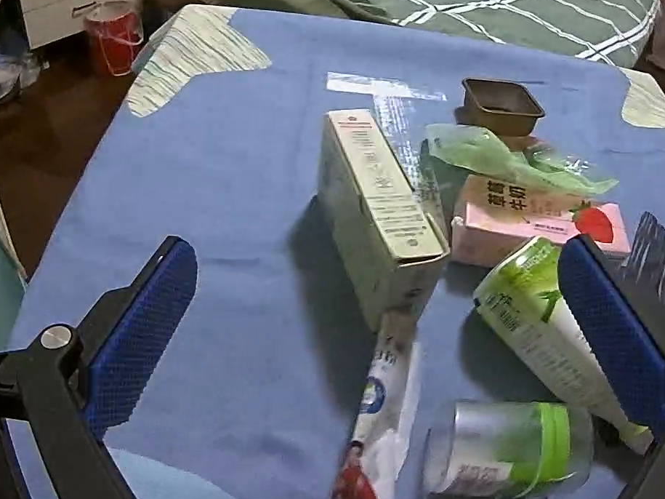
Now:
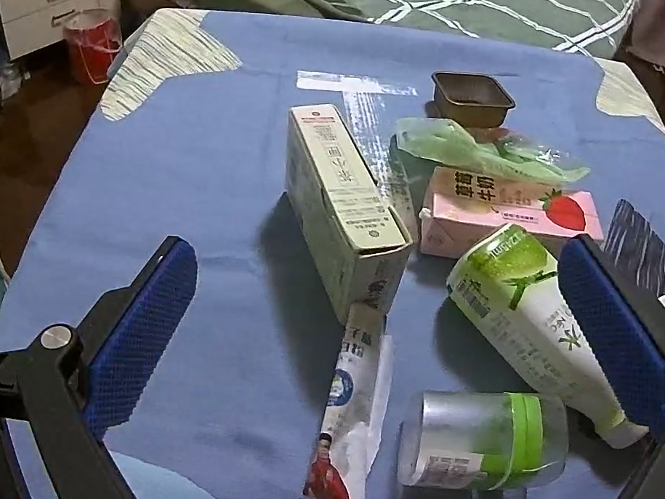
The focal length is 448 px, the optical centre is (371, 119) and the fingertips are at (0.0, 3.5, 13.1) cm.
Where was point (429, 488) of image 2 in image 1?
[456, 495]
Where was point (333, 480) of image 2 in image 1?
[363, 487]
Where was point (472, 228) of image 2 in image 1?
[503, 238]
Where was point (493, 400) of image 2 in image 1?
[521, 410]
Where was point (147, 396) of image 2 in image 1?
[160, 397]
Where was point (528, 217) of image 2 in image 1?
[558, 228]
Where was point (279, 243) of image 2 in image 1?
[309, 247]
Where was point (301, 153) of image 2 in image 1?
[337, 158]
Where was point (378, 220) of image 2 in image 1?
[416, 229]
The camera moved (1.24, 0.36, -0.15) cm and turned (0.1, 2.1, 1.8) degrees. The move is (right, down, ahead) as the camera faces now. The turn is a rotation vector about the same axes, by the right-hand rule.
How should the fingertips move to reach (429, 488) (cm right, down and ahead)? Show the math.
Same point in image 1: (456, 495)
Lens distortion: too large to triangulate
Depth ≈ 16.8 cm
Right of the camera ≈ 2.9 cm
Down from the camera ≈ 18.7 cm
From the fingertips = (right, down, depth) − fingertips = (2.9, 18.7, 16.8) − (0.0, 3.5, 13.1) = (2.9, 15.2, 3.7) cm
Would closing now pinch that exact spot? no
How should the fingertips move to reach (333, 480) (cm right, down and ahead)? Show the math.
Same point in image 1: (363, 487)
Lens distortion: too large to triangulate
Depth ≈ 14.5 cm
Right of the camera ≈ -1.6 cm
Down from the camera ≈ 15.4 cm
From the fingertips = (right, down, depth) − fingertips = (-1.6, 15.4, 14.5) − (0.0, 3.5, 13.1) = (-1.6, 11.9, 1.4) cm
Would closing now pinch that exact spot? no
